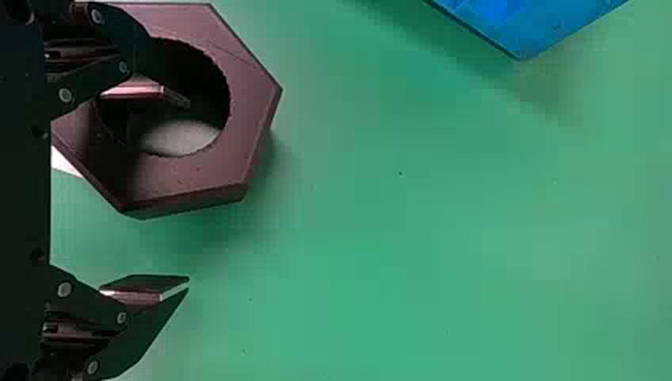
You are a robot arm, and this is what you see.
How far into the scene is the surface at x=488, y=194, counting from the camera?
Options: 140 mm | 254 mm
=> 254 mm
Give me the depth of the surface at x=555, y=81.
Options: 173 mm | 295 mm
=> 295 mm
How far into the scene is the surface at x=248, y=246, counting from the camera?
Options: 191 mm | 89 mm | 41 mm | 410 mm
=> 191 mm
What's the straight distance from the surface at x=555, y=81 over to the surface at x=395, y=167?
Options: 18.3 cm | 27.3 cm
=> 18.3 cm
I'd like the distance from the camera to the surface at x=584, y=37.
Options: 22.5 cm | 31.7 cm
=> 31.7 cm
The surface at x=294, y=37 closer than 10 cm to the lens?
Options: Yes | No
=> No
